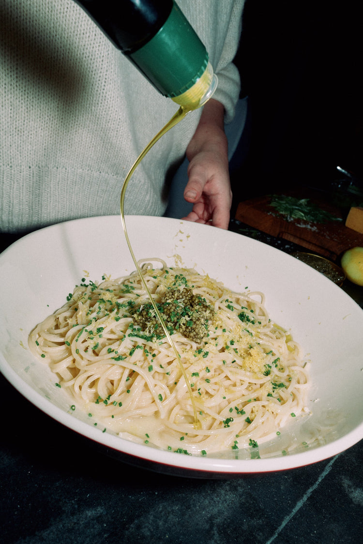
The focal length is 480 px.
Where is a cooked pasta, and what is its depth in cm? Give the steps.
Location: (151, 370)
Edge pixels: (37, 326), (305, 394)
Span in pixels = √((305 − 37)² + (394 − 326)²) = 276 px
Actual span ≈ 21.7 cm
Distance from the camera = focal length × actual span ÷ span in pixels = 480 × 21.7 ÷ 276 = 37.7 cm
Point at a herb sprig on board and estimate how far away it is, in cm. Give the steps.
Location: (300, 209)
Edge pixels: (270, 201), (340, 220)
Span in pixels = √((340 − 270)² + (220 − 201)²) = 73 px
Actual span ≈ 11.1 cm
Distance from the camera = focal length × actual span ÷ span in pixels = 480 × 11.1 ÷ 73 = 73.0 cm
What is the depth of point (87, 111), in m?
0.395
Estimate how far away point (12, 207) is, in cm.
41.1
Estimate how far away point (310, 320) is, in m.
0.419
